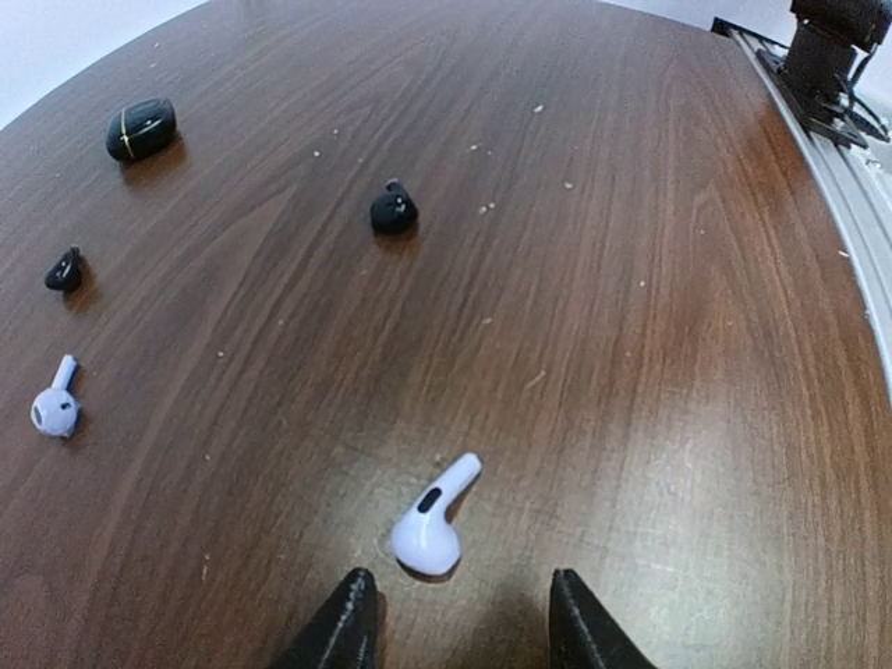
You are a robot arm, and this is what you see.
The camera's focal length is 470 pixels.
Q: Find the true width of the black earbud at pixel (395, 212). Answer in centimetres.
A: 1.6
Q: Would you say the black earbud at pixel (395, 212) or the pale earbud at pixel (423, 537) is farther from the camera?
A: black earbud
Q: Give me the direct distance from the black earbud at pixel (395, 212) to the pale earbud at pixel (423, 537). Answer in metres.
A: 0.114
